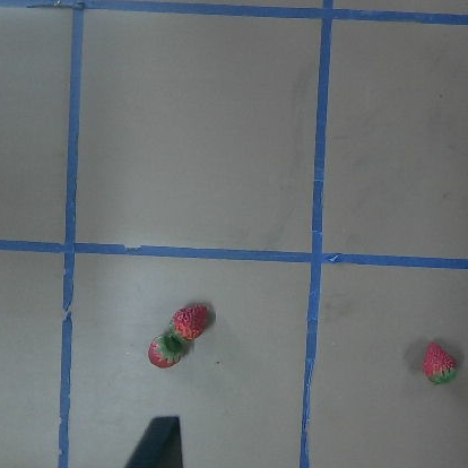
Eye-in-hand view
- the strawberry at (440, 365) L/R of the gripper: Right
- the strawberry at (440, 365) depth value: 49.4 cm
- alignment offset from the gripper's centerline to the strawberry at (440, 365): Right: 11.9 cm and down: 9.8 cm
